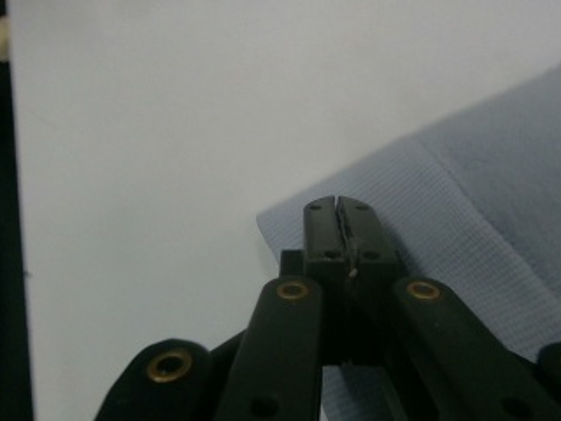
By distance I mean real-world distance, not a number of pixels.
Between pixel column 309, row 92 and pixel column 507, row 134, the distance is 0.078 meters.
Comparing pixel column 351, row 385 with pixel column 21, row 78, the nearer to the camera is pixel column 351, row 385.
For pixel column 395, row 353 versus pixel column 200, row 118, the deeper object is pixel column 200, row 118.
